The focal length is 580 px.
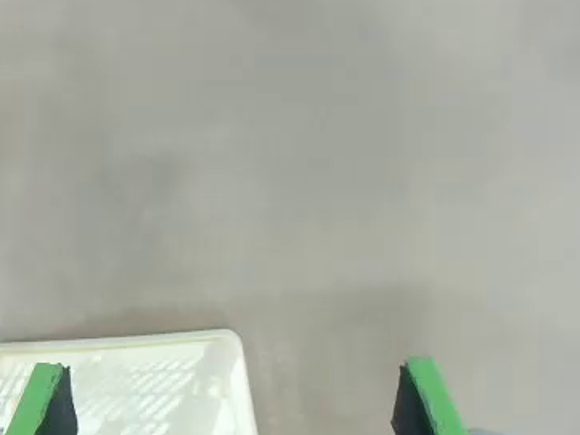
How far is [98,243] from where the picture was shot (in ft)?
1.55

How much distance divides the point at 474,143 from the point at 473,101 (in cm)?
3.2

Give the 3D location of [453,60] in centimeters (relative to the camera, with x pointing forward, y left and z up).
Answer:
(41.6, -12.5, 11.6)

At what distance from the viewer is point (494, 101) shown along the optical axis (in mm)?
422

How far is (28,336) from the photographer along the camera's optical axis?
1.648ft

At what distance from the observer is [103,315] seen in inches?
19.26

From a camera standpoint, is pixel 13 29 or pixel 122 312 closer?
pixel 13 29

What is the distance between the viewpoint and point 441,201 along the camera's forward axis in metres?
0.44

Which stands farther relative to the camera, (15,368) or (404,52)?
(15,368)

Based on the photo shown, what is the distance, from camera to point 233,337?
1.568ft

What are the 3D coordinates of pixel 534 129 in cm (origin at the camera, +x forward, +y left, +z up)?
(42.5, -19.1, 6.7)

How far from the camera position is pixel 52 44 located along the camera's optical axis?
0.43m

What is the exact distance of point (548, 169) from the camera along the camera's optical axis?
1.418ft

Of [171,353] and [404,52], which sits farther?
[171,353]

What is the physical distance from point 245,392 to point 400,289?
6.09 inches

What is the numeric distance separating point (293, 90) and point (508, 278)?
23.0cm

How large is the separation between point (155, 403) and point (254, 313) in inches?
5.00

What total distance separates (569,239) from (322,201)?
0.685 feet

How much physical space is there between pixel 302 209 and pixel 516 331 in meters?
0.21

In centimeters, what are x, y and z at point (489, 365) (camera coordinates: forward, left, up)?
(47.7, -17.5, -12.6)

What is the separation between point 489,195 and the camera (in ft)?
1.45
